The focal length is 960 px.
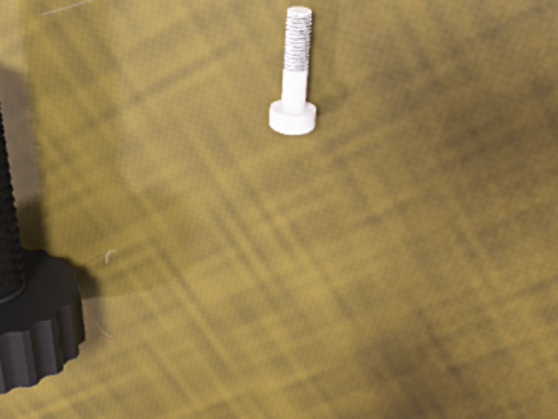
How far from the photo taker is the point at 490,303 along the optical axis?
0.261m

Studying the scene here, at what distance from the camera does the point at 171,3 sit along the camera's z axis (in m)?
0.241

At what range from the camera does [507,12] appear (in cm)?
22.5

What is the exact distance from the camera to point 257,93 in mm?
247

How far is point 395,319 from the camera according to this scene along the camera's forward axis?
0.884 feet

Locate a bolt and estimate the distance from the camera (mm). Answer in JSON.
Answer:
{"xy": [295, 77], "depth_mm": 234}

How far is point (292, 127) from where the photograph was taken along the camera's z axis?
23.7cm

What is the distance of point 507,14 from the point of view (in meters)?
0.225
